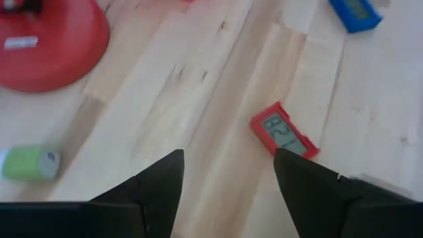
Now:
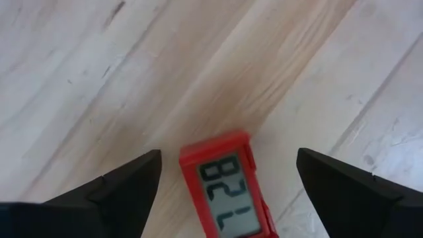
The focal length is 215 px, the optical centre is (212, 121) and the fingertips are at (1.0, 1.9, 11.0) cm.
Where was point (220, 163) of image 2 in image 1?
[271, 120]
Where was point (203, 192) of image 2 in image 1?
[269, 135]
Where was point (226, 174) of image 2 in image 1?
[276, 124]
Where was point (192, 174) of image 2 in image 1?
[260, 127]
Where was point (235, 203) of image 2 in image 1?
[287, 138]
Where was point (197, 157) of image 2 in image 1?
[259, 119]
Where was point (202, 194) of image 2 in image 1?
[268, 137]
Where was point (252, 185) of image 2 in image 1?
[292, 127]
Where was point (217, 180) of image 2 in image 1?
[272, 128]
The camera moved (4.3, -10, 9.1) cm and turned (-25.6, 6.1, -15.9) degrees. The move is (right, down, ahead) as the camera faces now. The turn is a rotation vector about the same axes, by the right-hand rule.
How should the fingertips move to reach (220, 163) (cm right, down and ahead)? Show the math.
In image 1: (271, 120)
Lens distortion: small
Without the rotation = (271, 120) rotated by (25.6, -6.1, 15.9) degrees = (263, 35)
Parallax in y = 35 − 163 = -128 px
Pixels from centre = 35 − 121 = -86 px
Depth = (focal length × move down − pixels from centre × move ahead) ÷ parallax = (215 × (-10) − (-86) × 9.1) ÷ (-128) = (-2150 − (-782.6)) ÷ (-128) = -1367.4 ÷ (-128) = 10.7 cm
Right of the camera = (x − centre x) × depth ÷ focal length = (220 − 212) × 10.7 ÷ 215 = 0.4 cm
Down from the camera = (y − centre y) × depth ÷ focal length = (163 − 121) × 10.7 ÷ 215 = 2.1 cm
From the fingertips = (right, down, depth) − fingertips = (0.4, 2.1, 10.7) − (1.0, 1.9, 11.0) = (-0.6, 0.2, -0.3) cm
Between the fingers? yes
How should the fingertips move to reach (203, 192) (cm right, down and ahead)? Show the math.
In image 1: (269, 135)
Lens distortion: small
Without the rotation = (269, 135) rotated by (25.6, -6.1, 15.9) degrees = (255, 50)
Parallax in y = 50 − 192 = -142 px
Pixels from centre = 50 − 121 = -71 px
Depth = (focal length × move down − pixels from centre × move ahead) ÷ parallax = (215 × (-10) − (-71) × 9.1) ÷ (-142) = (-2150 − (-646.1)) ÷ (-142) = -1503.9 ÷ (-142) = 10.6 cm
Right of the camera = (x − centre x) × depth ÷ focal length = (203 − 212) × 10.6 ÷ 215 = -0.4 cm
Down from the camera = (y − centre y) × depth ÷ focal length = (192 − 121) × 10.6 ÷ 215 = 3.5 cm
From the fingertips = (right, down, depth) − fingertips = (-0.4, 3.5, 10.6) − (1.0, 1.9, 11.0) = (-1.4, 1.6, -0.4) cm
Between the fingers? maybe
